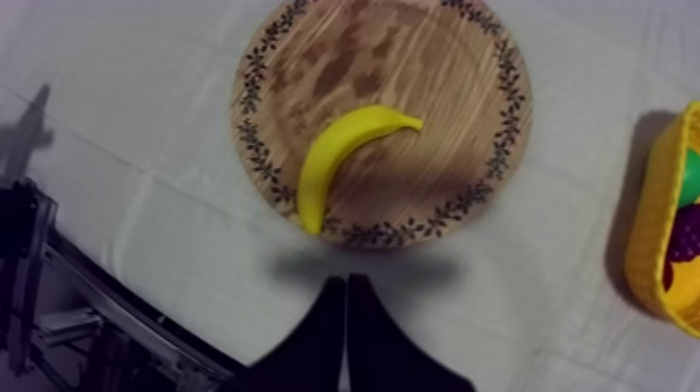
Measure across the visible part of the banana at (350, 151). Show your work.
Real size ~ 12.3 cm
Opposite edges: (298, 205), (392, 109)
Apparent size = sqrt((392 - 298)**2 + (205 - 109)**2) = 134 px
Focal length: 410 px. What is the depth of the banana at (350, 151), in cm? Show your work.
Distance from the camera = focal length * real size / apparent size = 410 * 12.3 / 134 = 37.6 cm
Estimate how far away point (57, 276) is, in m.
0.43
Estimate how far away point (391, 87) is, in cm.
39.5
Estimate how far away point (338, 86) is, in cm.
40.3
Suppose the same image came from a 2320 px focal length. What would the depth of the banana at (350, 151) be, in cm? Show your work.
Distance from the camera = focal length * real size / apparent size = 2320 * 12.3 / 134 = 213.0 cm
